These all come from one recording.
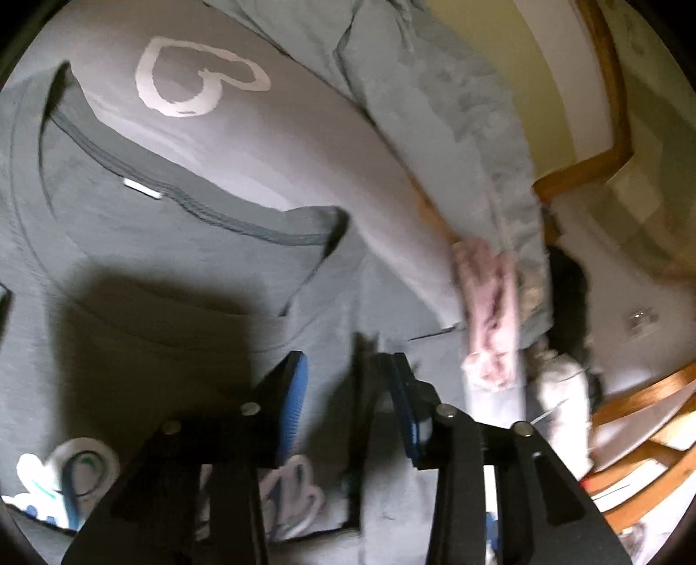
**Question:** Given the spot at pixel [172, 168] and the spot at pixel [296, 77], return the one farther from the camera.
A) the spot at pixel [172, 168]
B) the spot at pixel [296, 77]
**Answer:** B)

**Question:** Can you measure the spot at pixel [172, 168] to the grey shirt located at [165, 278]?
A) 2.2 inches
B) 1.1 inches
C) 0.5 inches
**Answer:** A)

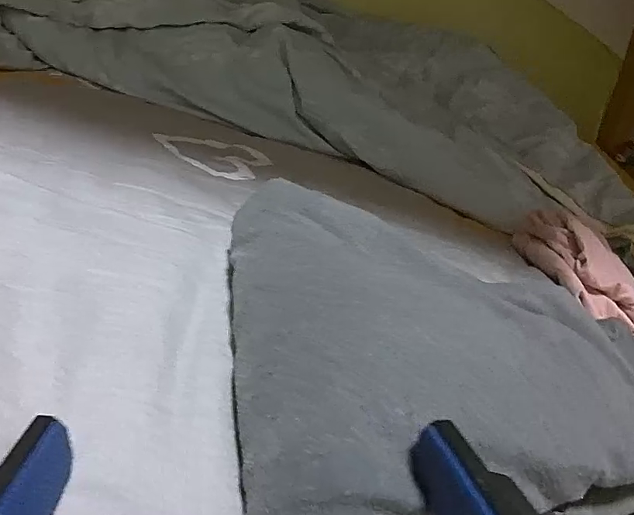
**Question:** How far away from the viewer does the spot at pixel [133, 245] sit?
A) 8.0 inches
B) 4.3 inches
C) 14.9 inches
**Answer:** A)

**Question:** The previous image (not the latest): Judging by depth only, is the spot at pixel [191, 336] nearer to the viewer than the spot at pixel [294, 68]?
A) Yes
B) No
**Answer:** A)

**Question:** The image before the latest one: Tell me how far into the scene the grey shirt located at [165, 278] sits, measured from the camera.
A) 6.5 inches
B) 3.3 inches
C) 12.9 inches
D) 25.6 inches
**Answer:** B)

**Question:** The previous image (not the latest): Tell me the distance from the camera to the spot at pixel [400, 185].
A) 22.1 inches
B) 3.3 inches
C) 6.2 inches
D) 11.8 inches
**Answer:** D)

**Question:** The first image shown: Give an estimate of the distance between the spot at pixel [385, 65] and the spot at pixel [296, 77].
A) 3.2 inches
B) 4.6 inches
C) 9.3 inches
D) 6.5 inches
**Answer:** B)

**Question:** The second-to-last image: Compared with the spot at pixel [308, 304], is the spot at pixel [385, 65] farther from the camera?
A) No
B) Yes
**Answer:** B)

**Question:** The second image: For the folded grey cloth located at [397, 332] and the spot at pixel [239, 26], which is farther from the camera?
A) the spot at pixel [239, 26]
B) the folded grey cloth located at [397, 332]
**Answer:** A)

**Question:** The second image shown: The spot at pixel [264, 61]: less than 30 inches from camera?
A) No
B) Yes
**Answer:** B)

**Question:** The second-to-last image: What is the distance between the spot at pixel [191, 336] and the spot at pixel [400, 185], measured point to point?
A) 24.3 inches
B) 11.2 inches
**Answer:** B)

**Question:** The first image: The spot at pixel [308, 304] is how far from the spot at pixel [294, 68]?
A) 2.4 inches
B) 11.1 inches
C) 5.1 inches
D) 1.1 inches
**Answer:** B)

